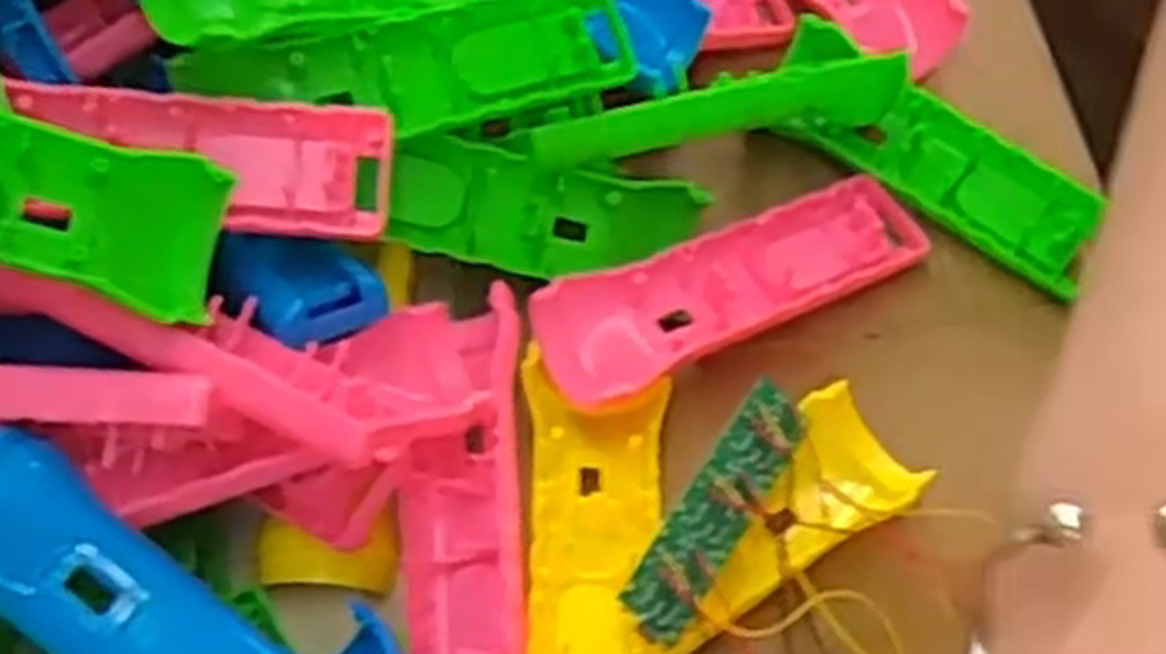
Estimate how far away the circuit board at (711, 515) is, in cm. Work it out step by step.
Opposite edges: (786, 395), (642, 635)
Actual size ≈ 9.2 cm
Apparent size = sqrt((786 - 642)^2 + (635 - 395)^2) = 280 px
Focal length ≈ 1460 px
Distance from the camera = focal length * actual size / apparent size = 1460 * 9.2 / 280 = 48.0 cm
